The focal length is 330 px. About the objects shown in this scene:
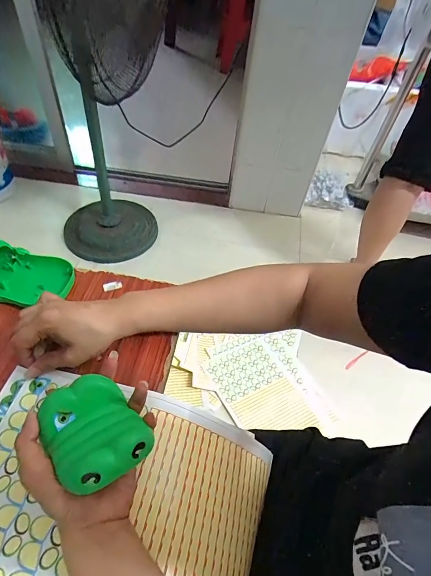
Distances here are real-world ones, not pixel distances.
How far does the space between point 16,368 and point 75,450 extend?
0.166 metres

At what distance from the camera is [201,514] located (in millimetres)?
281

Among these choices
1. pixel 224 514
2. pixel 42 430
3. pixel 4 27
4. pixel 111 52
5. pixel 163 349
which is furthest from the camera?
pixel 4 27

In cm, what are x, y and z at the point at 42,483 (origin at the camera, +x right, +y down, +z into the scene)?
(-13.0, 14.8, 21.7)

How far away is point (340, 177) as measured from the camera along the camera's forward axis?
1.733 metres

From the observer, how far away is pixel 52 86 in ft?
4.500

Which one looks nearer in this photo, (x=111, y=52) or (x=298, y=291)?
(x=298, y=291)

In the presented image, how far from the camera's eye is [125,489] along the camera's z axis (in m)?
0.243

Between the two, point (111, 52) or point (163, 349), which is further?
point (111, 52)

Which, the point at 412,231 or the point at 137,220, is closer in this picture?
the point at 137,220

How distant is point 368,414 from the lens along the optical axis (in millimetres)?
915

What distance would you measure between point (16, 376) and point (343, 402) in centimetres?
86.4

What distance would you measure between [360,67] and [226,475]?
2.102m

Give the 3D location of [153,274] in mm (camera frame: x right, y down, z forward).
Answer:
(-255, -29, 1295)

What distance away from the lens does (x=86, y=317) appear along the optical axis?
0.321 metres

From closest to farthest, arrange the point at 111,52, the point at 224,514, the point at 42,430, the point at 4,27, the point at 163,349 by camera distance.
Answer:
the point at 42,430 < the point at 224,514 < the point at 163,349 < the point at 111,52 < the point at 4,27

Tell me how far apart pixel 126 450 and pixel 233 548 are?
16.1 centimetres

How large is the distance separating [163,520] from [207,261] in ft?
3.659

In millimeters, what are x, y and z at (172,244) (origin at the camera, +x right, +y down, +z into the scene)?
(-183, -146, 1337)

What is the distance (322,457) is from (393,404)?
622 mm

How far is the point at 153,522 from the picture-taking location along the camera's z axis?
259 mm

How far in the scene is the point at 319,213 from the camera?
158.2 centimetres

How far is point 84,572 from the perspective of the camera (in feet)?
0.651
